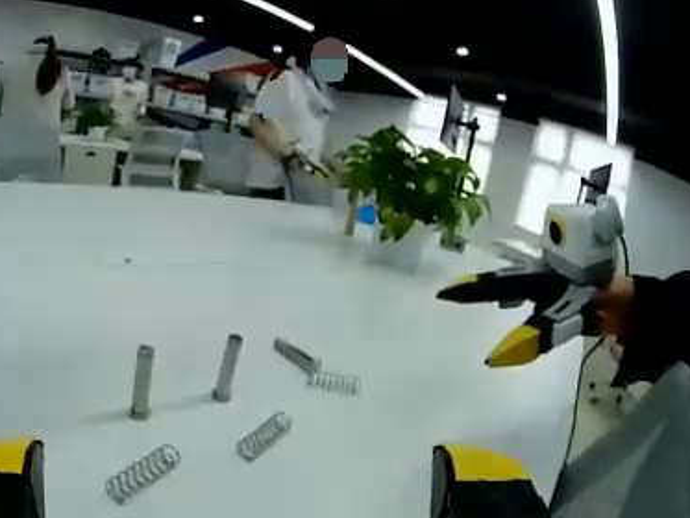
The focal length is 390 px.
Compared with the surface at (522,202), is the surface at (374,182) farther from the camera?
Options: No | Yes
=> No
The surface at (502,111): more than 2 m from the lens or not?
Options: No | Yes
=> Yes
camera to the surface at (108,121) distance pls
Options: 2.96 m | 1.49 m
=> 2.96 m
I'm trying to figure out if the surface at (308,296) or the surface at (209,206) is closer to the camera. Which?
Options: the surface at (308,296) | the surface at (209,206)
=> the surface at (308,296)
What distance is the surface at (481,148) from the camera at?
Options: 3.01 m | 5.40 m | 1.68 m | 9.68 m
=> 5.40 m
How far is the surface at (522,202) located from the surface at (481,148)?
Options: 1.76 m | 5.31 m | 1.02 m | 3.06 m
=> 1.02 m
